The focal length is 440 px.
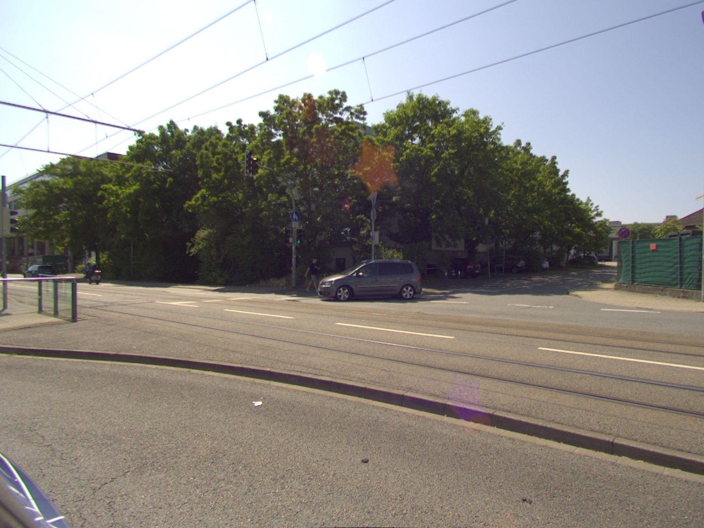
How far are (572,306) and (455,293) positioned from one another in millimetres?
7343

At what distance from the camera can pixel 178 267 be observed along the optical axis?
36.8 meters

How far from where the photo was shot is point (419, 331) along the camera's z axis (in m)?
8.61

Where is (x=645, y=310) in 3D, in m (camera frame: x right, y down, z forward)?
(9.08, 1.40, 13.24)

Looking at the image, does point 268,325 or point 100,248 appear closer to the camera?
point 268,325

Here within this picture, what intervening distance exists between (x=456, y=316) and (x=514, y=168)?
61.4 feet

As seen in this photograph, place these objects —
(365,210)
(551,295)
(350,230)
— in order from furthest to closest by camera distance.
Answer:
(365,210), (350,230), (551,295)

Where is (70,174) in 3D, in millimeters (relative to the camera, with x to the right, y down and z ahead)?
(-27221, -8386, 43480)

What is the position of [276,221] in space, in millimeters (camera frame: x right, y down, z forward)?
(-4146, -2286, 24615)

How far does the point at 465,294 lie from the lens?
68.2 ft

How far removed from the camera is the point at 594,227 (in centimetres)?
5388

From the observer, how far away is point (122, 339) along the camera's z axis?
330 inches

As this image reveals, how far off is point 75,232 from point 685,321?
46.9m

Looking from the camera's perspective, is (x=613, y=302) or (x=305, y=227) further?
(x=305, y=227)

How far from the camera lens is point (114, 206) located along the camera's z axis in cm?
3430

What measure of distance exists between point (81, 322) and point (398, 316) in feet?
26.0

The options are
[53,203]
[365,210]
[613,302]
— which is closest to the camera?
[613,302]

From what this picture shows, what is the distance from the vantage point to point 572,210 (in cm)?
4568

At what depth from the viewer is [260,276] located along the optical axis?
28342 millimetres

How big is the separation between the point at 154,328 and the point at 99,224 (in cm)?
3720

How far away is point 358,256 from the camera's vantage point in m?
30.6

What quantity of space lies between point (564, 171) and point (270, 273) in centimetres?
2338

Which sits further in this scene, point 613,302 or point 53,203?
point 53,203
